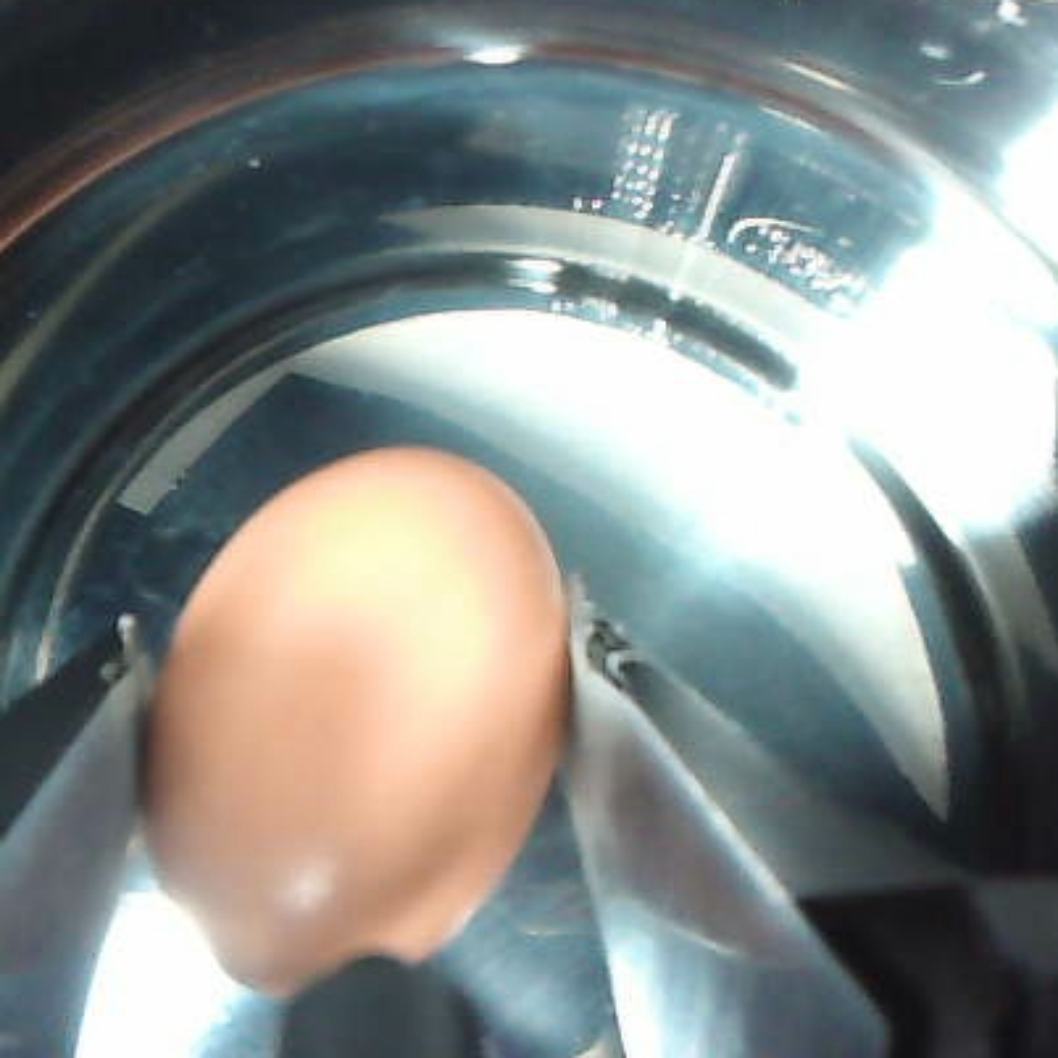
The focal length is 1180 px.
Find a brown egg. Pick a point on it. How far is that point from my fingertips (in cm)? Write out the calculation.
Where the fingertips would meet: pixel (357, 651), depth: about 13.4 cm
Brown egg: pixel (356, 714), depth: about 11.7 cm
Forward = object depth - fingertip depth = 11.7 - 13.4 = -1.7 cm
Right of the fingertips: about 0.0 cm
Down from the fingertips: about 0.3 cm
Total distance = sqrt(forward^2 + right^2 + down^2) = sqrt((-1.7)^2 + 0.0^2 + 0.3^2) = 1.7 cm
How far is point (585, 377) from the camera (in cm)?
18.0
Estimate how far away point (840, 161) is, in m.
0.14
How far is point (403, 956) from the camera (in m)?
0.12
